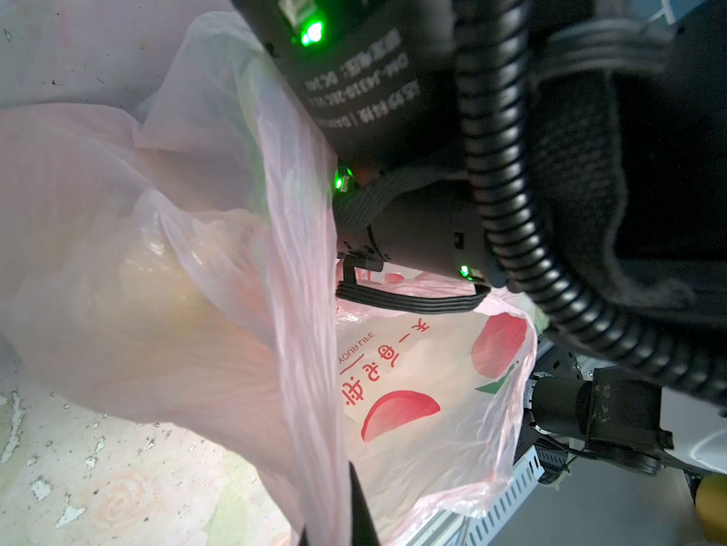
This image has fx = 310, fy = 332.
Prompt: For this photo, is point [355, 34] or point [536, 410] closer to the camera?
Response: Point [355, 34].

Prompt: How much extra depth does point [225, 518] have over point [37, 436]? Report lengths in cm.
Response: 4.7 cm.

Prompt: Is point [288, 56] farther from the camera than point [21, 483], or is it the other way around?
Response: Point [21, 483].

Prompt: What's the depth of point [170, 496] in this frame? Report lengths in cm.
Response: 21.1 cm.

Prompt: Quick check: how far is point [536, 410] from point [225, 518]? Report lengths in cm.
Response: 35.5 cm.

